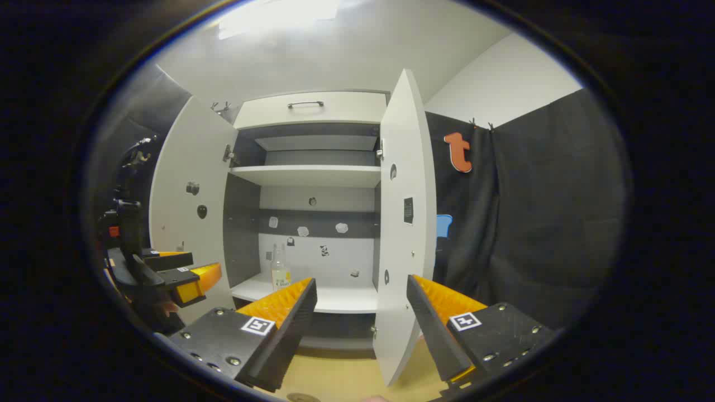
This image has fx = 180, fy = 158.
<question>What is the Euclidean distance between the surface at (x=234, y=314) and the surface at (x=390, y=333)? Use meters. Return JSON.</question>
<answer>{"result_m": 0.361}</answer>
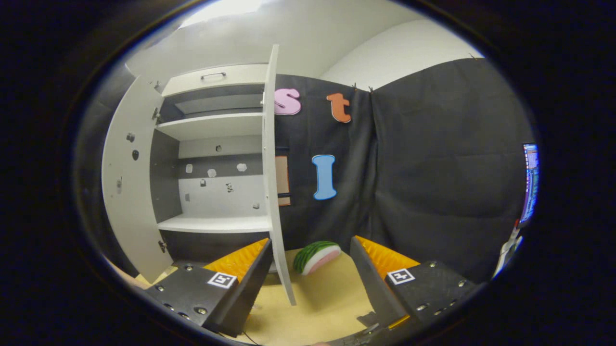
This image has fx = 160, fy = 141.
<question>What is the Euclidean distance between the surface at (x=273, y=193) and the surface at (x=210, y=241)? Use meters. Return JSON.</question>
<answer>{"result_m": 0.710}</answer>
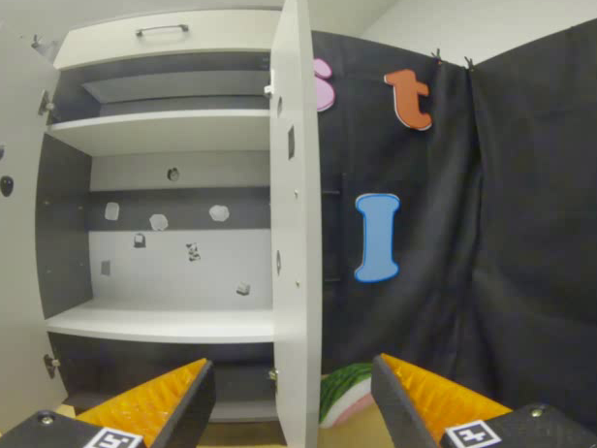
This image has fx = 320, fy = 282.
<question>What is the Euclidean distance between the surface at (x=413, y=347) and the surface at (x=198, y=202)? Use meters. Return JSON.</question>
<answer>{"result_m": 0.875}</answer>
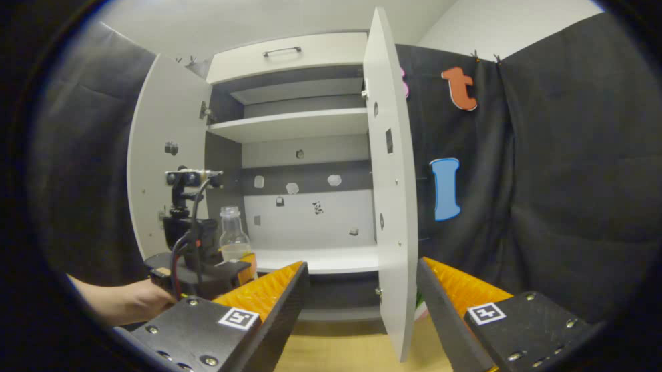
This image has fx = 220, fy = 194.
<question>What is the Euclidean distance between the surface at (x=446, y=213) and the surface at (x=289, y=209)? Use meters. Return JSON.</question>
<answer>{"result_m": 0.642}</answer>
